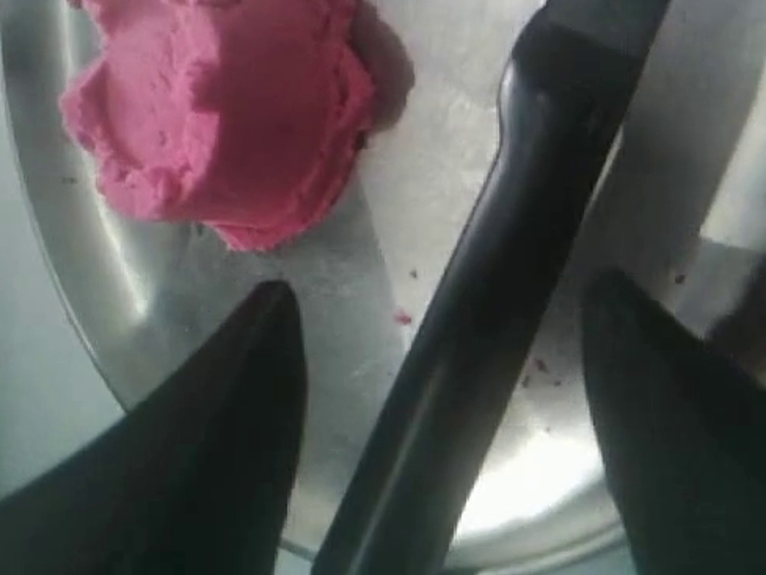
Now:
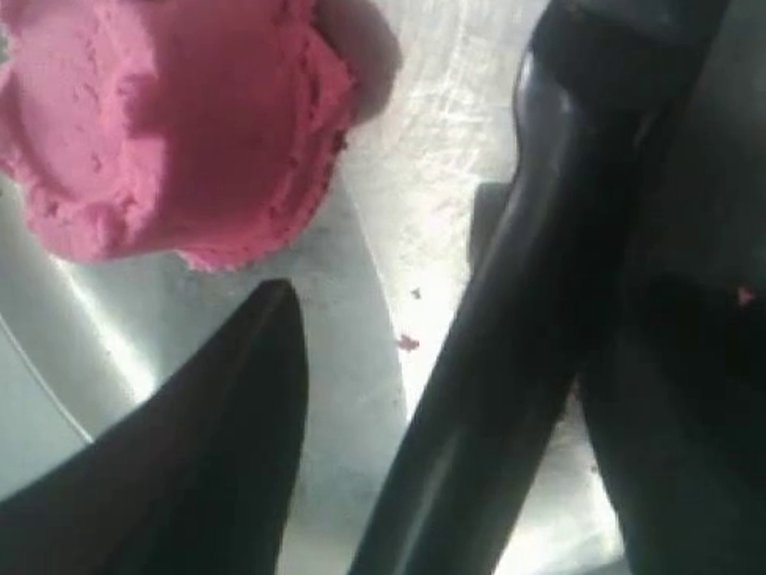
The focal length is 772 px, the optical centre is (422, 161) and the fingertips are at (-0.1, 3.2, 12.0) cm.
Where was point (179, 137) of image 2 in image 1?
[231, 116]
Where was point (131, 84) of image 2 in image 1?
[197, 67]
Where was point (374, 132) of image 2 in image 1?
[390, 135]
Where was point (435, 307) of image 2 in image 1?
[426, 287]
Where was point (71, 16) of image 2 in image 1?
[156, 20]
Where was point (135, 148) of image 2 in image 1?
[195, 121]
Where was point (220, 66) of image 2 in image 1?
[271, 66]
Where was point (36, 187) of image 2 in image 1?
[111, 158]
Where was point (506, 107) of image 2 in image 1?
[494, 111]
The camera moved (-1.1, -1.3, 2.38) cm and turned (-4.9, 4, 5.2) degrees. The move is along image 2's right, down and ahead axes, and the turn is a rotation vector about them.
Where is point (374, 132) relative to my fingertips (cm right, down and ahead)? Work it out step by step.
Match in image 1: (390, 135)
Lens distortion: small
Corrected for the turn = (390, 135) rotated by (4.9, -4, -5.2) degrees = (330, 74)
Disparity in y = 74 - 132 = -58 px
Pixels from centre = 74 - 161 = -87 px
Depth = (focal length * move down - pixels from centre * move ahead) / disparity = (772 * (-1.3) - (-87) * 2.38) / (-58) = (-1003.6 - (-207.06)) / (-58) = -796.54 / (-58) = 13.7 cm
Right of the camera = (x - centre x) * depth / focal length = (374 - 422) * 13.7 / 772 = -0.9 cm
Down from the camera = (y - centre y) * depth / focal length = (132 - 161) * 13.7 / 772 = -0.5 cm
From the fingertips = (right, down, depth) - fingertips = (-0.9, -0.5, 13.7) - (-0.1, 3.2, 12.0) = (-0.8, -3.7, 1.7) cm
Is that point where the fingertips would close? no
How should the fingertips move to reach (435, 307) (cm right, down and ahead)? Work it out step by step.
Match in image 1: (426, 287)
Lens distortion: small
Corrected for the turn = (426, 287) rotated by (4.9, -4, -5.2) degrees = (381, 222)
Disparity in y = 222 - 307 = -85 px
Pixels from centre = 222 - 161 = 61 px
Depth = (focal length * move down - pixels from centre * move ahead) / disparity = (772 * (-1.3) - 61 * 2.38) / (-85) = (-1003.6 - 145.18) / (-85) = -1148.78 / (-85) = 13.5 cm
Right of the camera = (x - centre x) * depth / focal length = (435 - 422) * 13.5 / 772 = 0.2 cm
Down from the camera = (y - centre y) * depth / focal length = (307 - 161) * 13.5 / 772 = 2.6 cm
From the fingertips = (right, down, depth) - fingertips = (0.2, 2.6, 13.5) - (-0.1, 3.2, 12.0) = (0.3, -0.6, 1.5) cm
Is that point where the fingertips would close? no
